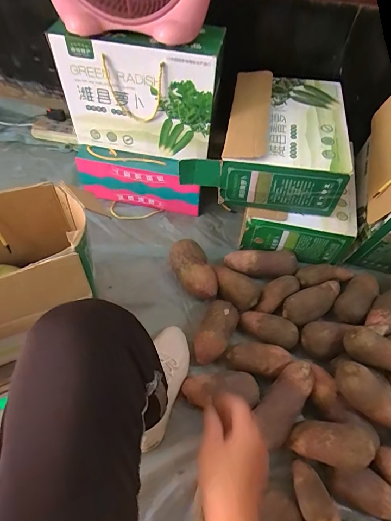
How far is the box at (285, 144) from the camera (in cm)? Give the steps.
Edge pixels: (285, 77), (285, 211)
True size ≈ 33.2 cm
Size in the image = 211 - 77 = 134 px
Focal length ≈ 330 px
Depth = focal length * true size / size in the image = 330 * 33.2 / 134 = 81.8 cm
